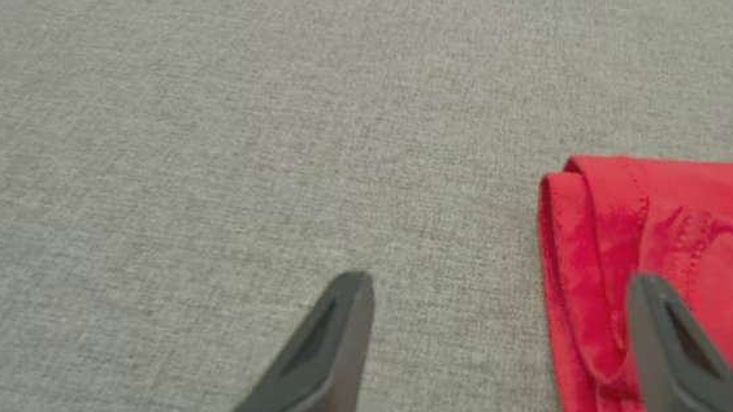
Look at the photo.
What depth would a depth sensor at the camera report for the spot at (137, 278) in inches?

6.4 inches.

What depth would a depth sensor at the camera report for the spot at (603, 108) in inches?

8.1 inches.

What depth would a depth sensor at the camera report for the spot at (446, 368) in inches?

5.5 inches.

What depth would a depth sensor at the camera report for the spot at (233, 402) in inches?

5.4 inches.

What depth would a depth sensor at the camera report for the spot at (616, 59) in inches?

9.0 inches.

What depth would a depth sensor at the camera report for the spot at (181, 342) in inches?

5.8 inches.

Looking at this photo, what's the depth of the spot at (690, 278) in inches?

5.3 inches.

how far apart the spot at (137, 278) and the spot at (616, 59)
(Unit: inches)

7.0 inches.

